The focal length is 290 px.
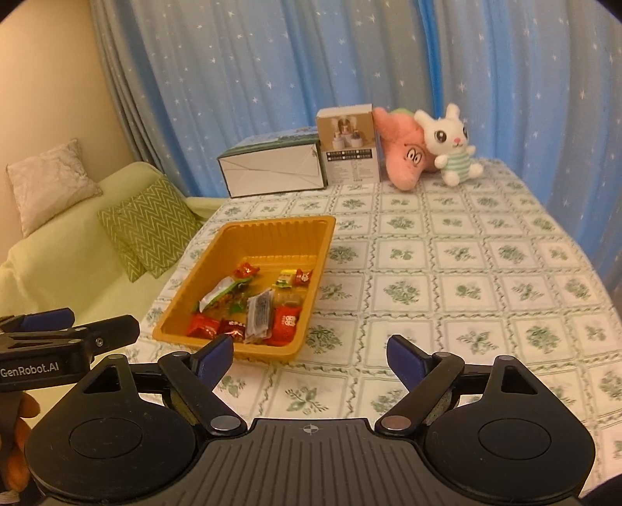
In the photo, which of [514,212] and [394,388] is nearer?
[394,388]

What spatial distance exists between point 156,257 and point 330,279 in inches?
40.36

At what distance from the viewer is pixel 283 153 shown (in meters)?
0.67

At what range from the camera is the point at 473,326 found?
1.093 feet

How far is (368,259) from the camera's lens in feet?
1.57

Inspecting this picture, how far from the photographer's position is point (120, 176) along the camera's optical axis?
3.991ft

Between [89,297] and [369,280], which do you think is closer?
[369,280]

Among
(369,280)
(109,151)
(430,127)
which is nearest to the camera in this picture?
(369,280)

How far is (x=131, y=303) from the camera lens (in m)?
1.07

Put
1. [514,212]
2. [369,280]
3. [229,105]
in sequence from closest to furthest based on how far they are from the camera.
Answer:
[369,280] < [514,212] < [229,105]

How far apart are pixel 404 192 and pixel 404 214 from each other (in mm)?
97

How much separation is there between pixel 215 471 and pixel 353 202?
62.4 centimetres

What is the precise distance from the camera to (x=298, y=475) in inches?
1.69

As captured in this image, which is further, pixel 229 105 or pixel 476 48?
pixel 229 105

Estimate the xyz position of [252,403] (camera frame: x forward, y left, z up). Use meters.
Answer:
(0.321, 0.069, -0.161)

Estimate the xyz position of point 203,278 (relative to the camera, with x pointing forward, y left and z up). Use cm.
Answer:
(45.1, 17.2, -1.5)

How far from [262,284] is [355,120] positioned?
42.6 centimetres

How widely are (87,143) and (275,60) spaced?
1.16 m

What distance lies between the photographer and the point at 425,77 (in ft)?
2.08

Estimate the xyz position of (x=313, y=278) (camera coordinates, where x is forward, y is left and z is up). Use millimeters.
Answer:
(373, -5, -12)

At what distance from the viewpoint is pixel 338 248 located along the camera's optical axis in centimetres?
51.6

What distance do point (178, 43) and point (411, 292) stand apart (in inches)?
54.18

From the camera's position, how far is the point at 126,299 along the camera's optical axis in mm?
1093
